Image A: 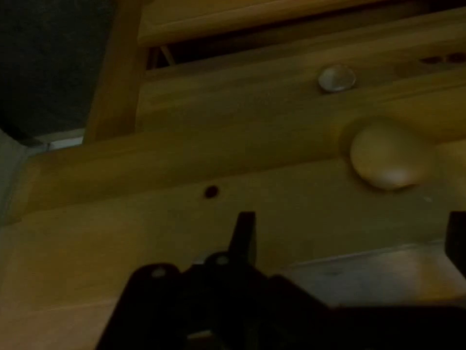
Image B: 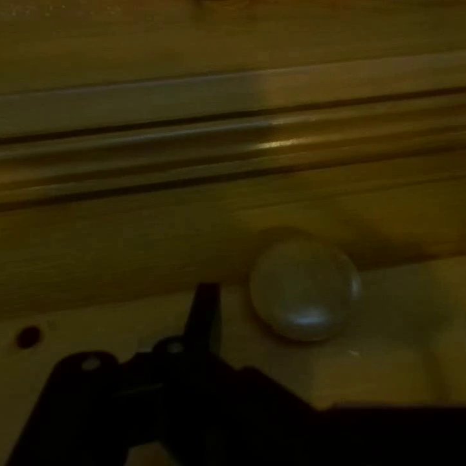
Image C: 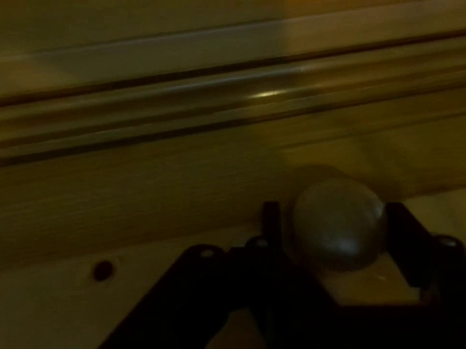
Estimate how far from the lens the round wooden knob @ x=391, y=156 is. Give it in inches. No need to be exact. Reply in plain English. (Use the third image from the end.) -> Its depth is about 8 inches.
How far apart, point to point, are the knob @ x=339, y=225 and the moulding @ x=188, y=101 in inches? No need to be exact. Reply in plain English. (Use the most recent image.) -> Roughly 4 inches.
